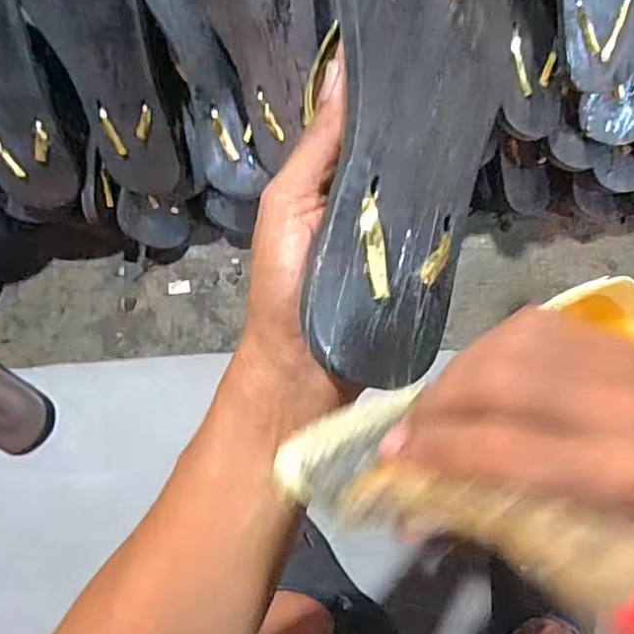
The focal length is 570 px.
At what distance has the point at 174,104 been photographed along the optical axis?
56.2cm

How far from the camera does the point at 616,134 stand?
0.488 meters

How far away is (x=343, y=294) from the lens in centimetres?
23.1

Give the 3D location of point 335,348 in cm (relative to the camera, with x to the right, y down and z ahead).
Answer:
(1.0, 1.4, 22.9)

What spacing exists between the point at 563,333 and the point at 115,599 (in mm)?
226

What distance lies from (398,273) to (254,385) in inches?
3.11

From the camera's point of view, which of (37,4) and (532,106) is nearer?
(532,106)

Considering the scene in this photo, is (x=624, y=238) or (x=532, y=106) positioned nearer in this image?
(x=532, y=106)

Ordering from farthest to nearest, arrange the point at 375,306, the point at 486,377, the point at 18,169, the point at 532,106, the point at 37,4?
the point at 18,169, the point at 37,4, the point at 532,106, the point at 375,306, the point at 486,377

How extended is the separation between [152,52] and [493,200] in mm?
335

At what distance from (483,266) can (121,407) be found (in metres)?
0.420

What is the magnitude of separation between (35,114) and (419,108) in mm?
437

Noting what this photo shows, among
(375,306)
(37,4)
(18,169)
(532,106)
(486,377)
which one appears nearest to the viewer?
(486,377)

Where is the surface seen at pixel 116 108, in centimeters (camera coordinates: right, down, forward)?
(-16.6, -17.9, 57.0)

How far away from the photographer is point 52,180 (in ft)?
2.006

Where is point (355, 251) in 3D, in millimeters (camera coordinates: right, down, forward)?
(18, -25, 235)

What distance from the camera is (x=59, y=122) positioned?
58.4cm

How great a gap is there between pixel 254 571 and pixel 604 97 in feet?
1.517

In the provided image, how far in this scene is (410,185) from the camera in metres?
0.251

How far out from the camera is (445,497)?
170 mm

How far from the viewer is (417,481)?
178 mm

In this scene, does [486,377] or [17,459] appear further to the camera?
[17,459]

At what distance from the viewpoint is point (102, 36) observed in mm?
546
